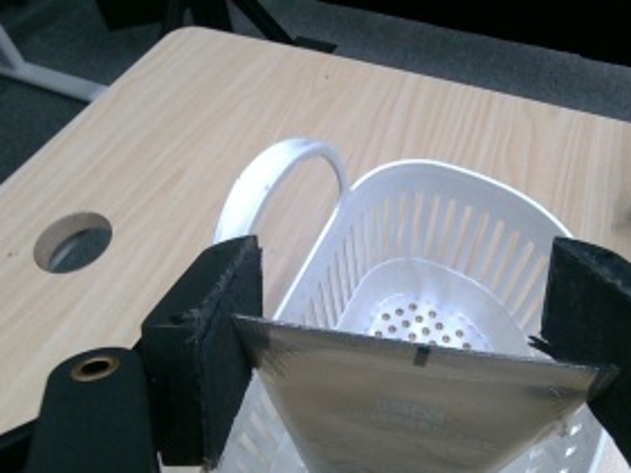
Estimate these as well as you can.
In terms of distance to the camera, which is greater: the spot at pixel (524,75) or the spot at pixel (351,90)?
Answer:
My answer is the spot at pixel (524,75).
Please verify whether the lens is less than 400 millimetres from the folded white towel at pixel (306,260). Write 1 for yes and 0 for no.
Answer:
I don't see any folded white towel in this image.
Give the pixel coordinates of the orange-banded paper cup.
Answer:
I can't see the orange-banded paper cup here.
Find the white slotted basket. Give the pixel, then the depth in mm.
Answer:
(470,238), 231 millimetres
